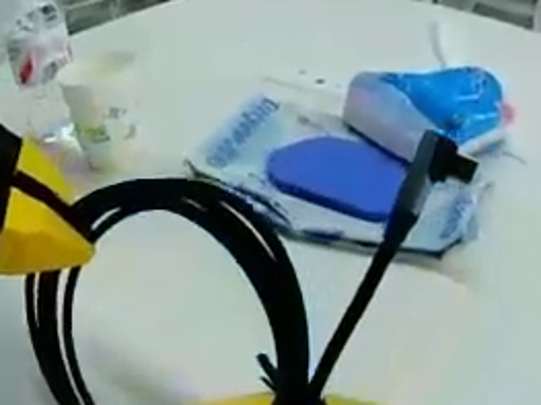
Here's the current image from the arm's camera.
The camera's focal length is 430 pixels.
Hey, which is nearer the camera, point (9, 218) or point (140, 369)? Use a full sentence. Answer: Between point (140, 369) and point (9, 218), the nearer to the camera turns out to be point (9, 218).
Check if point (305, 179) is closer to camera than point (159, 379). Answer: No
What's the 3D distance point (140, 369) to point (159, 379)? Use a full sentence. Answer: The real-world distance between point (140, 369) and point (159, 379) is approximately 1.2 centimetres.
